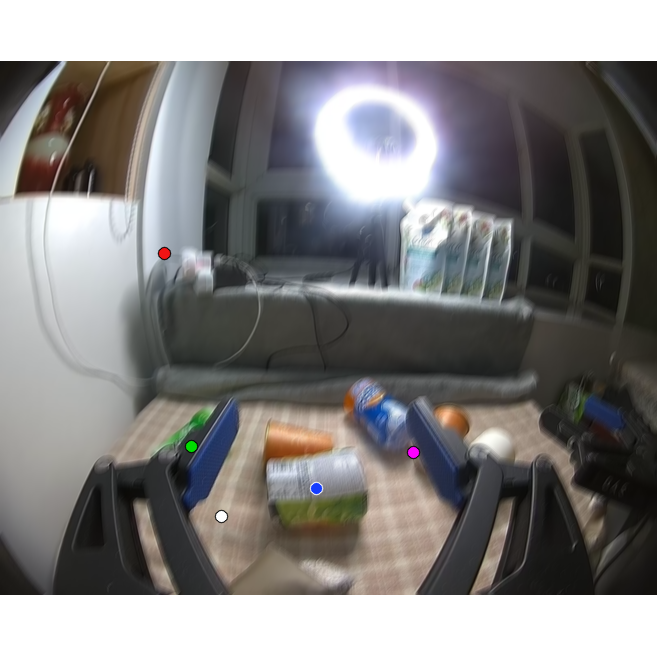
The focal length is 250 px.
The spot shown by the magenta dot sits 13 in from the camera.
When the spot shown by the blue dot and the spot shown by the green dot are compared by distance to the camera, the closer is the spot shown by the green dot.
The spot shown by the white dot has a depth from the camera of 9 in.
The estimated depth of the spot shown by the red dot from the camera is 19 in.
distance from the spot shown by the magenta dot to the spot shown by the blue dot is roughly 8 in
